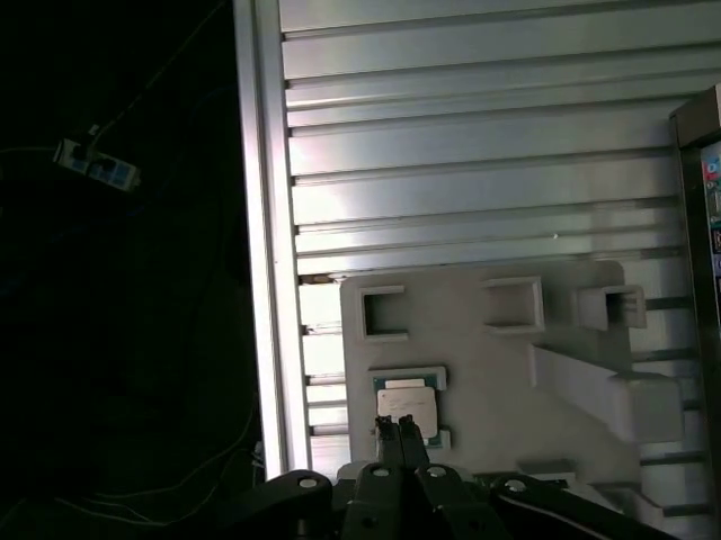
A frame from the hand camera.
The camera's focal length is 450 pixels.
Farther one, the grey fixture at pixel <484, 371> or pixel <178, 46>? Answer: Pixel <178, 46>
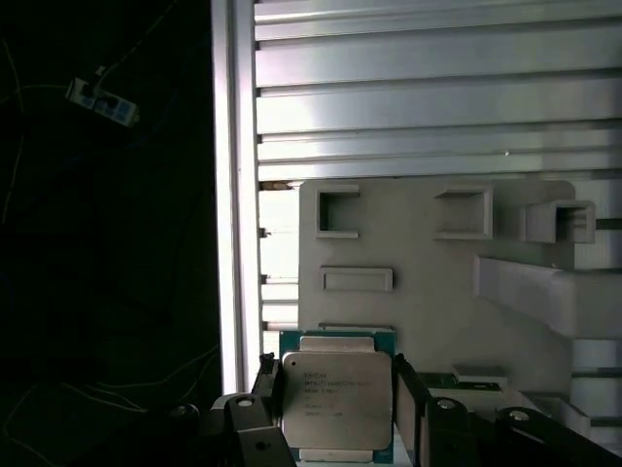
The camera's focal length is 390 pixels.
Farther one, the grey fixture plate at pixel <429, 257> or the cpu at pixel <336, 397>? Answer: The grey fixture plate
